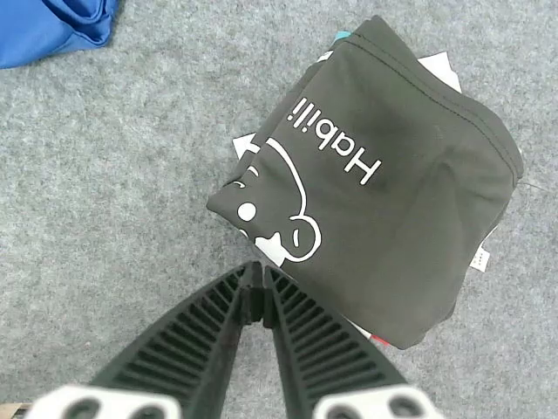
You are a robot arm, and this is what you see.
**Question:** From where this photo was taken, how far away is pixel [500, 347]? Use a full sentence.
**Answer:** The distance from the camera to pixel [500, 347] is 0.364 m.

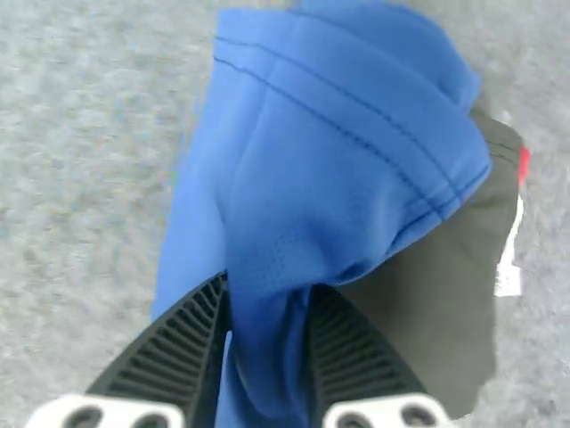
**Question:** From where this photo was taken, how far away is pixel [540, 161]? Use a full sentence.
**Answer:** The distance from the camera to pixel [540, 161] is 0.281 m.

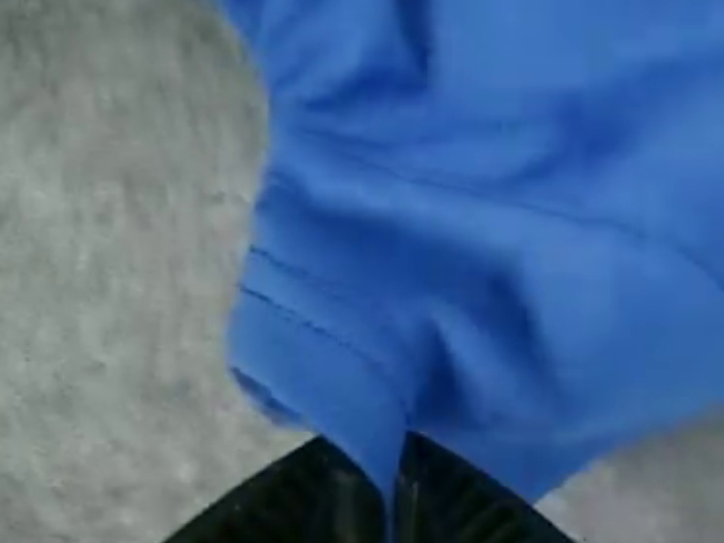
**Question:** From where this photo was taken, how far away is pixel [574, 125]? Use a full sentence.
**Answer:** The distance from the camera to pixel [574, 125] is 0.165 m.

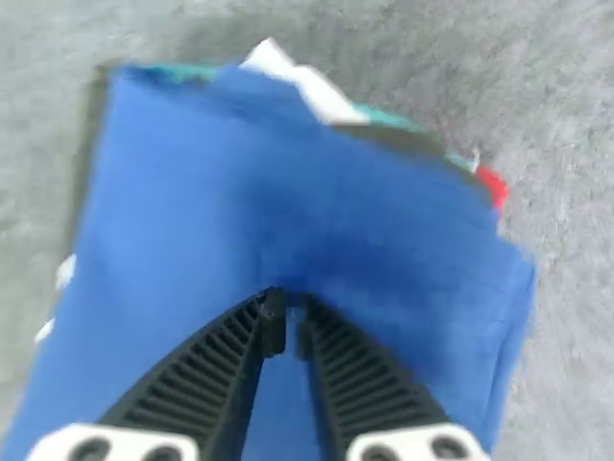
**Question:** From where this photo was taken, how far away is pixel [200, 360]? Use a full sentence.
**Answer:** The distance from the camera to pixel [200, 360] is 0.098 m.

